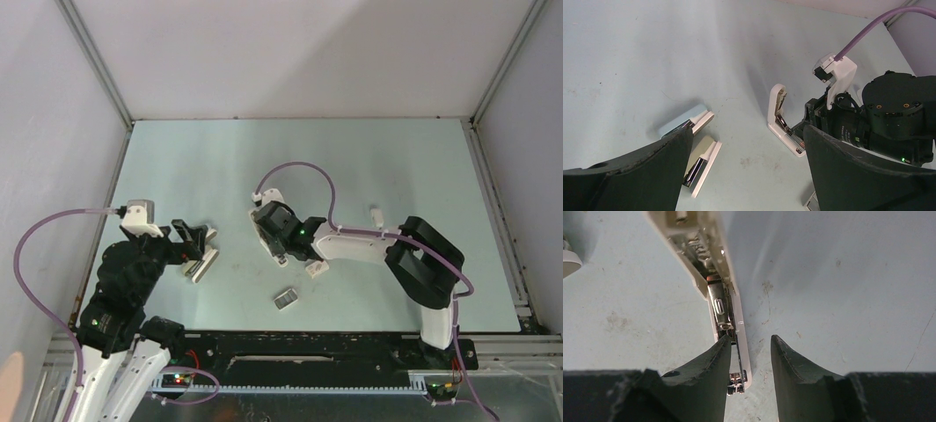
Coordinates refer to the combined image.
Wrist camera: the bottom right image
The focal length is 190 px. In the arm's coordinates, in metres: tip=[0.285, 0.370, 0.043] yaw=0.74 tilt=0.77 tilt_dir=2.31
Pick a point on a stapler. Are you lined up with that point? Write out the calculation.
Stapler: pixel (723, 312)
Where the gripper would land if lowered vertically: (750, 330)
Error right in the picture ≈ -0.020 m
Error up in the picture ≈ 0.022 m
Picture right, in the arm's axes = (cos(yaw), sin(yaw)) = (cos(0.74), sin(0.74)) = (0.738, 0.674)
Picture up, in the arm's axes = (-sin(yaw), cos(yaw)) = (-0.674, 0.738)
Move = error right · picture right + error up · picture up = -0.020 · (0.738, 0.674) + 0.022 · (-0.674, 0.738) = (-0.030, 0.003) m
Goal = tip + move = (0.285, 0.370) + (-0.030, 0.003) = (0.255, 0.373) m
Length of the move = √((-0.030)² + 0.003²) = 0.030 m
Lined up (within 0.02 m)? 0.030 ≥ 0.02, so no
